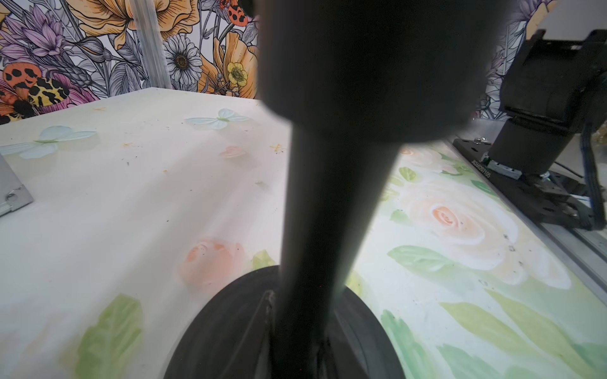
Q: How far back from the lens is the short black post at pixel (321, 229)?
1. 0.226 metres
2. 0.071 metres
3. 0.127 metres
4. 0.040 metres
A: 4
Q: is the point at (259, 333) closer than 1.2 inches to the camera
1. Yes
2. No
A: 2
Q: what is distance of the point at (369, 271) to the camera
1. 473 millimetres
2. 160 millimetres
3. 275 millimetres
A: 2
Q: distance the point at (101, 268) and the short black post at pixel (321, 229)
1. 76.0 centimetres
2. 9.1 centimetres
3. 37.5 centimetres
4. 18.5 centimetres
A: 4
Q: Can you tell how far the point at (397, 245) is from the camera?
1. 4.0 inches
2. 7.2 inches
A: 2
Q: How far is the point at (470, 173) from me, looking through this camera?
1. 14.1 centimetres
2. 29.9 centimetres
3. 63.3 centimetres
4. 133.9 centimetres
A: 2
